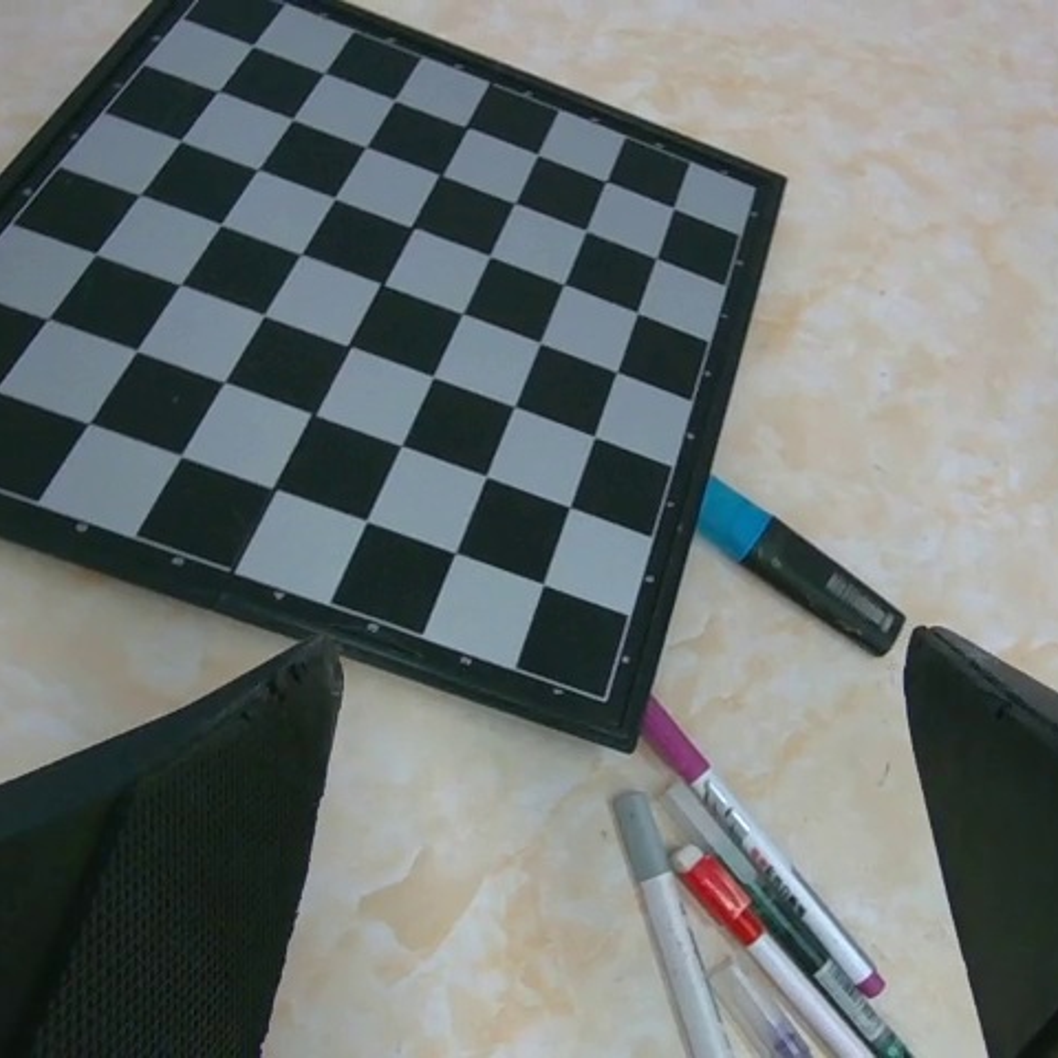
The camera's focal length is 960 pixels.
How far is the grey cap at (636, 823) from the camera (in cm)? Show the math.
Real size ≈ 3.1 cm
Endpoints: (626, 792), (653, 876)
Size in the image = √((653 - 626)² + (876 - 792)²) = 88 px
Distance = focal length × real size / size in the image = 960 × 3.1 / 88 = 33.8 cm
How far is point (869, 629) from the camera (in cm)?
40.3
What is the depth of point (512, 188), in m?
0.451
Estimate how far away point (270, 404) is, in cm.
37.3
